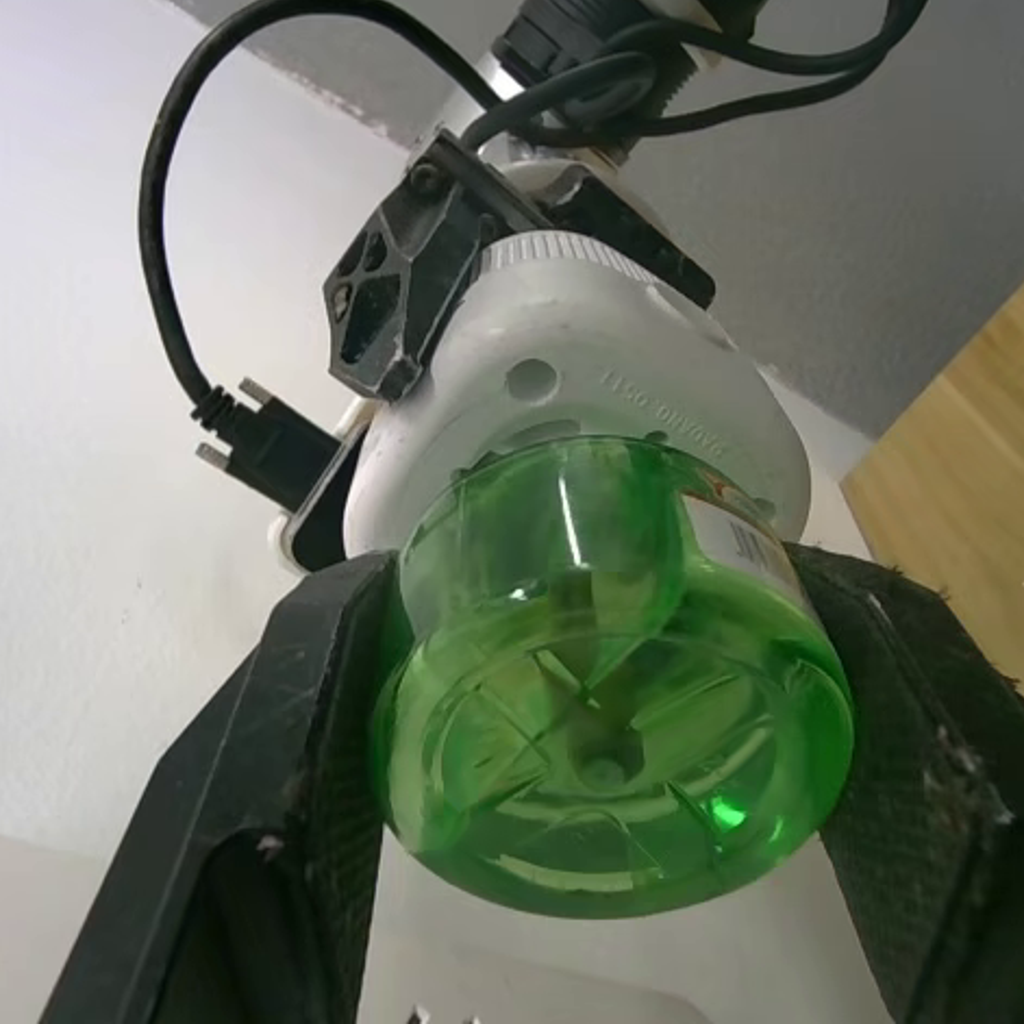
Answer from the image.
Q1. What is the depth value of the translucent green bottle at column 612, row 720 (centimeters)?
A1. 7.3 cm

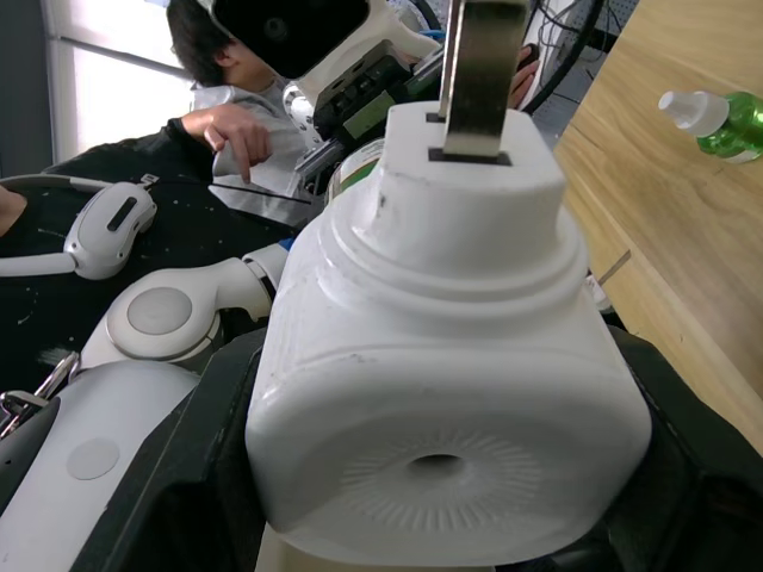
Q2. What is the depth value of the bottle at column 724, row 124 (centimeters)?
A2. 32.8 cm

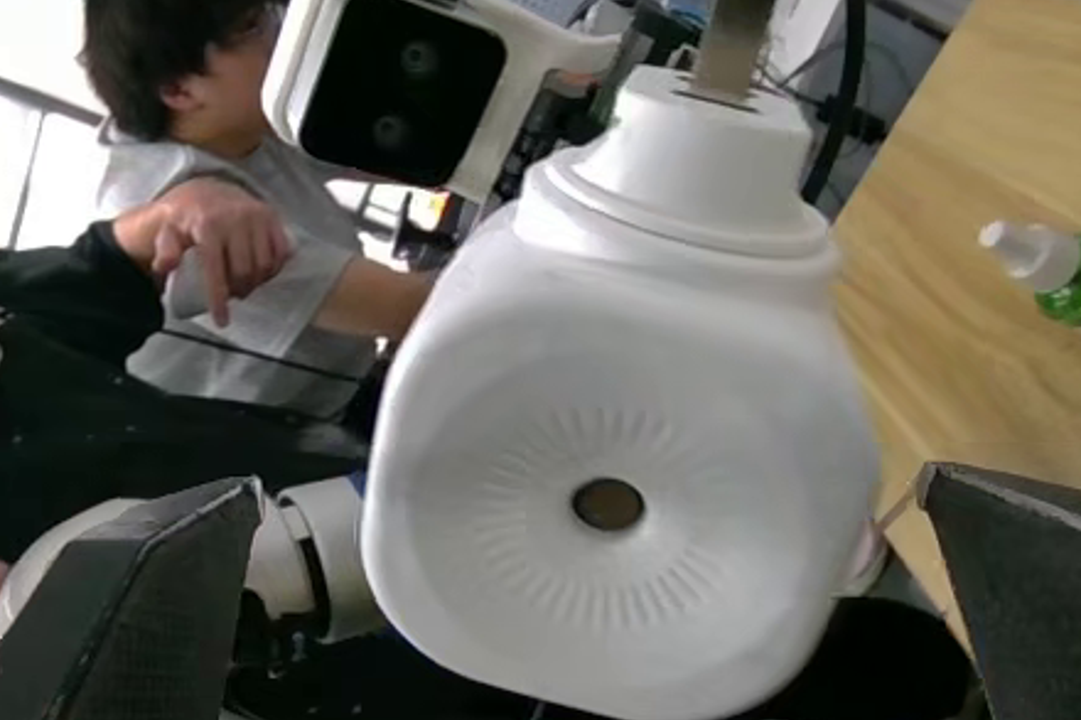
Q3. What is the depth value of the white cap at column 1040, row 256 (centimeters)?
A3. 42.6 cm

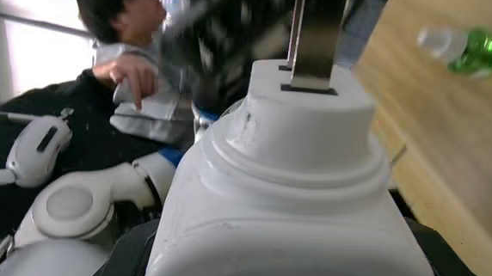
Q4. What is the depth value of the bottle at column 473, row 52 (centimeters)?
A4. 33.2 cm

